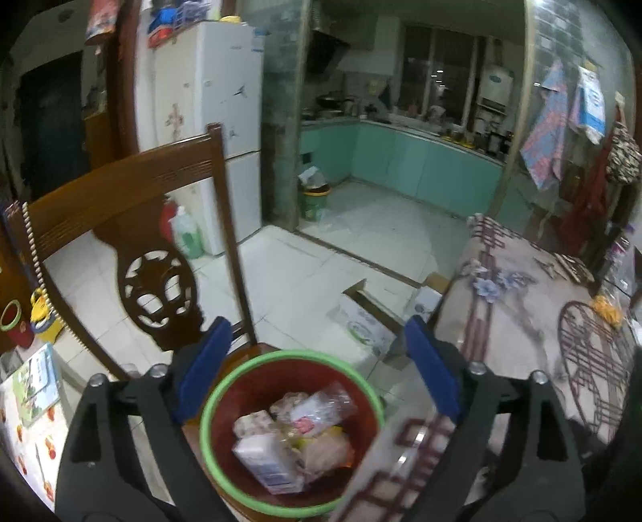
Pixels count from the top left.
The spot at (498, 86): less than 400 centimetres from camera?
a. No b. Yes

b.

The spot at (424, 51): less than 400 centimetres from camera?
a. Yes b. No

a.

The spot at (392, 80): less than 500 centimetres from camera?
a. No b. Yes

b.

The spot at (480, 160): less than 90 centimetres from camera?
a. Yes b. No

b.

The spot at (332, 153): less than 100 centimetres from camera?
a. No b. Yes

a.

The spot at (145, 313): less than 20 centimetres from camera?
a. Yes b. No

b.

